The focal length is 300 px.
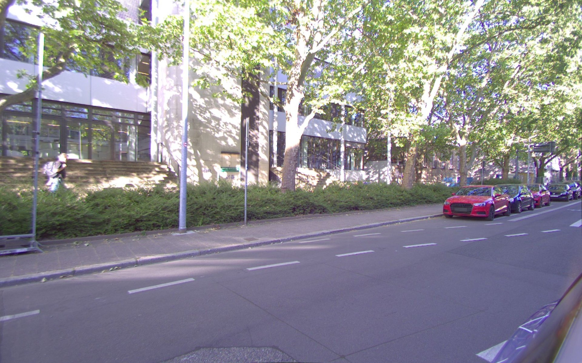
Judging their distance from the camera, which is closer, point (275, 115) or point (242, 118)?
point (242, 118)

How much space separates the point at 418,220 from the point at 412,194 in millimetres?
5078

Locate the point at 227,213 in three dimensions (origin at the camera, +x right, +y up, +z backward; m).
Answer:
(-1.82, -1.03, -9.13)

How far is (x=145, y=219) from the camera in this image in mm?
7731

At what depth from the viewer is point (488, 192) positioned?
566 inches

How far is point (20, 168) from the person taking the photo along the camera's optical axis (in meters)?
11.9

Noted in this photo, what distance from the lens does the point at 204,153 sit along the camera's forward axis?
55.8 ft

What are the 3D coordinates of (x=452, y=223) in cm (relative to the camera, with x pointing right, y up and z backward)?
(597, -159, -1083)

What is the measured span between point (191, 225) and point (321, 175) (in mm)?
14973

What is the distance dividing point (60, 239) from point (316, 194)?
952 cm

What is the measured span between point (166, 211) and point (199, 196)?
5.51ft

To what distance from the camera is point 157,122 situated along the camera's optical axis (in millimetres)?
16325

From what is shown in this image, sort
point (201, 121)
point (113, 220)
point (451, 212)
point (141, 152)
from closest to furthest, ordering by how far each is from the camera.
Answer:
point (113, 220)
point (451, 212)
point (201, 121)
point (141, 152)

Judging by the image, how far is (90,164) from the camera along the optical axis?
14.0m

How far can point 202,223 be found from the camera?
341 inches

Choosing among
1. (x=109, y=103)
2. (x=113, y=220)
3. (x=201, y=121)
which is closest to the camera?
(x=113, y=220)

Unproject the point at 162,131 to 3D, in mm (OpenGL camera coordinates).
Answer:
(-6975, 2535, -16913)

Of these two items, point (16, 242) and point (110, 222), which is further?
point (110, 222)

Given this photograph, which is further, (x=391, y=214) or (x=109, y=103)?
(x=109, y=103)

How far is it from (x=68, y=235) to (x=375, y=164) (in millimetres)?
41715

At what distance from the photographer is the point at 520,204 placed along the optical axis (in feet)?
49.1

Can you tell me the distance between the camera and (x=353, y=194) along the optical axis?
44.4 ft

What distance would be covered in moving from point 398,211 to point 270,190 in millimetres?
6406
